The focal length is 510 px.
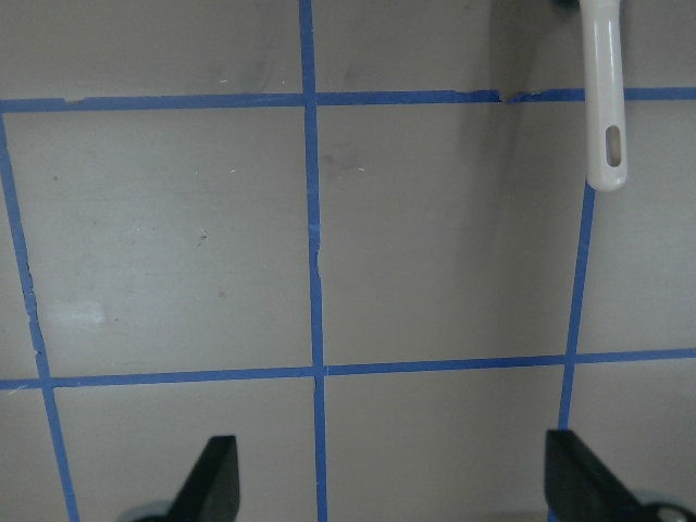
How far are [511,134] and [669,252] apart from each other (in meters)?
0.188

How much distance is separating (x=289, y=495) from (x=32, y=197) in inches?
14.25

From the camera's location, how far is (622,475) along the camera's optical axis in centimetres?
52.6

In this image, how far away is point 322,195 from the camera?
42.3 centimetres

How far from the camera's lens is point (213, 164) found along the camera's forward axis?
1.347 ft

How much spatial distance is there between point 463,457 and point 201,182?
36.4 centimetres

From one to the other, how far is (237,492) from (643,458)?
524 mm

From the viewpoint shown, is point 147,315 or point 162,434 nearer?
point 147,315

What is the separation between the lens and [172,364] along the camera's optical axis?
18.03 inches

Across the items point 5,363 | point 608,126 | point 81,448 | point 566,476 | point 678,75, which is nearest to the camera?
point 566,476

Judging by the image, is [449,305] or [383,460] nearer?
[449,305]

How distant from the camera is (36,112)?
15.39 inches

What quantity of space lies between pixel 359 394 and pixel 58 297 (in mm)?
280

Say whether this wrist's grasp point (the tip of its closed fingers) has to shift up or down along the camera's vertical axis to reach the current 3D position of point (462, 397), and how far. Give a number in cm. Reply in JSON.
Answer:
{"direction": "down", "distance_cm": 7.2}

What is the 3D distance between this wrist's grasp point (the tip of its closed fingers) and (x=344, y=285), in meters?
0.289

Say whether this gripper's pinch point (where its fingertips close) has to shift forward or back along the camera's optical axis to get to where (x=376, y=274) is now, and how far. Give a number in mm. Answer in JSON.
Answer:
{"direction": "forward", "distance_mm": 285}

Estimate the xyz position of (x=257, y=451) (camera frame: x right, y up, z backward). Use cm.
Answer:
(-8.9, -18.3, -49.0)

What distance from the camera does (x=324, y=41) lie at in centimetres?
39.0

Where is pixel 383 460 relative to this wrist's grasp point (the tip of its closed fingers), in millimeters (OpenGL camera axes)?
(22, -139, -341)

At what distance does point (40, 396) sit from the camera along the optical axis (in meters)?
0.459

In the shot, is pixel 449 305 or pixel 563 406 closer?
pixel 449 305

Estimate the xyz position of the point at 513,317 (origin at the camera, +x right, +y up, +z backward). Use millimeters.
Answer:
(152, -50, -466)

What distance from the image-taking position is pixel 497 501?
0.525 m

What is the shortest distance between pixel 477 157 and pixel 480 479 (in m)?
0.324

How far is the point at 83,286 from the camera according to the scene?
43.2 centimetres

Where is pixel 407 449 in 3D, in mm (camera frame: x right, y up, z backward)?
(57, -185, -500)

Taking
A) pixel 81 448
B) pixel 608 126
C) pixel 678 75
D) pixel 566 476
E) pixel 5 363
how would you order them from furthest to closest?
1. pixel 81 448
2. pixel 5 363
3. pixel 678 75
4. pixel 608 126
5. pixel 566 476
